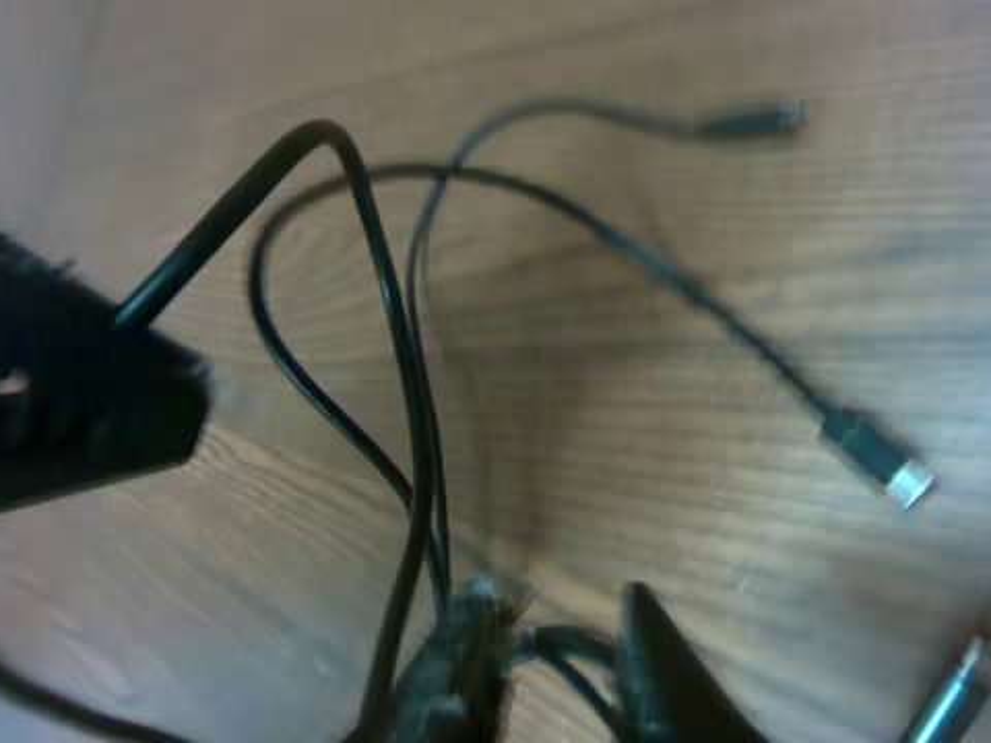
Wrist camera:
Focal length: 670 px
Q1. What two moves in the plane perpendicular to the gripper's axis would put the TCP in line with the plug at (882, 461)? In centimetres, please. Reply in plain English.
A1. Move 8.1 cm to the right and 2.4 cm down.

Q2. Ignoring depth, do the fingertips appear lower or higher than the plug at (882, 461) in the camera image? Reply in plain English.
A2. In the camera image, the fingertips appear lower than the plug at (882, 461).

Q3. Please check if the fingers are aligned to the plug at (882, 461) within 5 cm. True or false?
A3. False

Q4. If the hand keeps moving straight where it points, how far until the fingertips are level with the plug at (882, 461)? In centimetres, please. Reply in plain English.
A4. Something like 7.8 cm.

